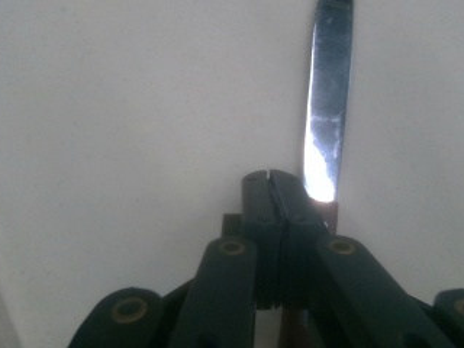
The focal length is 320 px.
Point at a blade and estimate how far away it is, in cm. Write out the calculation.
Pixel: (326, 94)
Endpoints: (309, 98), (345, 101)
Size in pixels = √((345 - 309)² + (101 - 98)²) = 36 px
Real size ≈ 1.4 cm
Distance = focal length · real size / size in pixels = 320 · 1.4 / 36 = 12.4 cm
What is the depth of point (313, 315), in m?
0.072
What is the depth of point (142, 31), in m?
0.131
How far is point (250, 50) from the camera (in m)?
0.129
